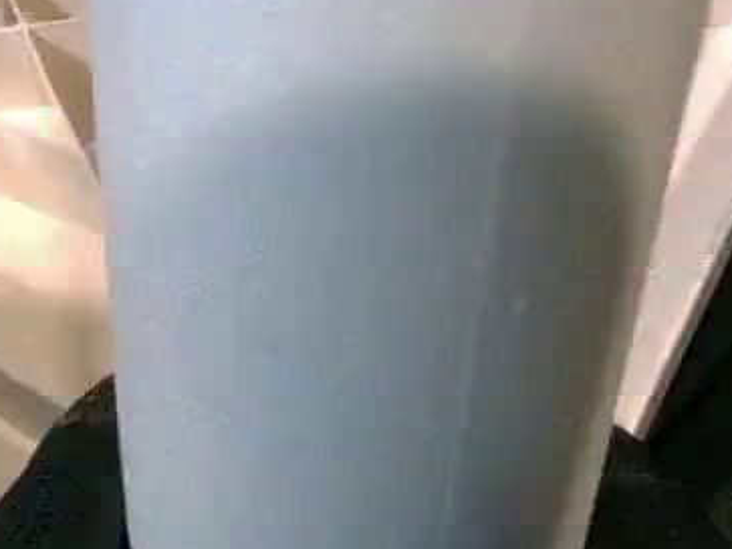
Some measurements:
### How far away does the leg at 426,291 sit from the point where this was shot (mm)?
53

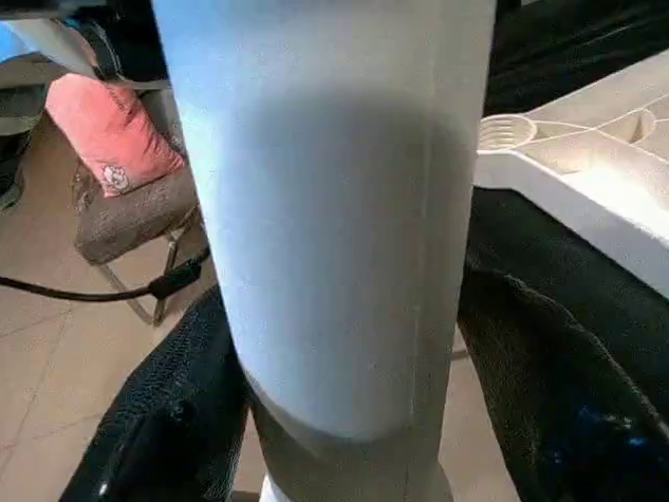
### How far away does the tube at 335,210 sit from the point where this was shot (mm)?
60

